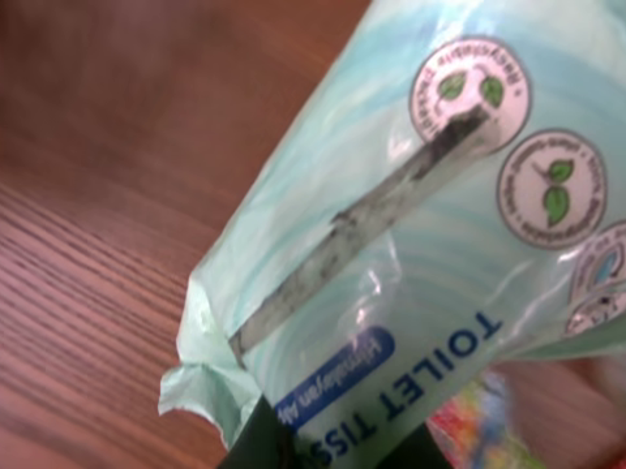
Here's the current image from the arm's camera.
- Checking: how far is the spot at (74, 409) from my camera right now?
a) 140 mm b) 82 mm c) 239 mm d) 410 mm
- c)
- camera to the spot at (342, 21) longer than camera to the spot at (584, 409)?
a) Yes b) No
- b)
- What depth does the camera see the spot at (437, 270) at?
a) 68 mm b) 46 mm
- a)
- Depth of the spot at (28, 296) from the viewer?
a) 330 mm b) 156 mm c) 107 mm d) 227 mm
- d)
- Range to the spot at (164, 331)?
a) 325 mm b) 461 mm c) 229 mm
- c)
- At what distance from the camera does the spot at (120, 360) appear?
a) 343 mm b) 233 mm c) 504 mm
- b)
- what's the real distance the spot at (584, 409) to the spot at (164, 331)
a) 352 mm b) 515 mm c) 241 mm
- c)
